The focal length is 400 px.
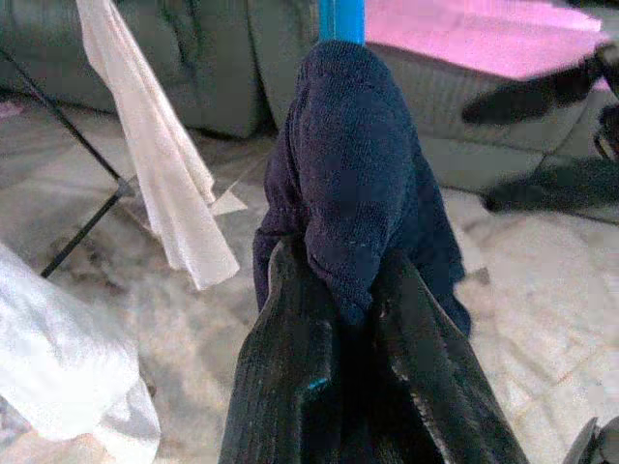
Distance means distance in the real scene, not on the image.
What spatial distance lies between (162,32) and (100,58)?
49.0 cm

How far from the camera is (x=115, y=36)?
547 millimetres

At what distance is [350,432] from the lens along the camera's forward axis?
0.222ft

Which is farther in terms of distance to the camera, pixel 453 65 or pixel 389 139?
pixel 453 65

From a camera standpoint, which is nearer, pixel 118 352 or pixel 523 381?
pixel 118 352

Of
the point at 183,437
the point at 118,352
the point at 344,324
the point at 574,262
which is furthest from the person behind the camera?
the point at 574,262

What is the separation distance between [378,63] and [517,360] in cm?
93.9

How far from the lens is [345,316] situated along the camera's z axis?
6.6cm

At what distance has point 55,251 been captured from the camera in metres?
1.00

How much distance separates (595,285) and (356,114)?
1.14 meters

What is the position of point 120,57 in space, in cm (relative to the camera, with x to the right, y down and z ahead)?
(-28.3, -25.8, 56.2)

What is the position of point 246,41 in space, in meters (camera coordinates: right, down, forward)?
(-0.174, -0.500, 0.999)

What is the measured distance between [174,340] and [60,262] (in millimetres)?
370

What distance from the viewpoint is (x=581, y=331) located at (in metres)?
0.89

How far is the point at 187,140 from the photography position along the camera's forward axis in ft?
2.12

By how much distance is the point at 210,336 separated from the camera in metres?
0.87

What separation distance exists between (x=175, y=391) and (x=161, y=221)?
35.8cm

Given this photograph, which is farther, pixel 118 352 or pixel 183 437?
pixel 183 437

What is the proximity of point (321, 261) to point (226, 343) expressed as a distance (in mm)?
852

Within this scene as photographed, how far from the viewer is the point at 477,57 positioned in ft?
2.51

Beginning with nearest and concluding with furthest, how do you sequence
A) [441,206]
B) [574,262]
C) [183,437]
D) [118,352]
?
1. [441,206]
2. [118,352]
3. [183,437]
4. [574,262]

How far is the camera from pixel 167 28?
38.94 inches

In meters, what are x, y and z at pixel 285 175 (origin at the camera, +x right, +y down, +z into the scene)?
(-0.007, -0.015, 0.101)
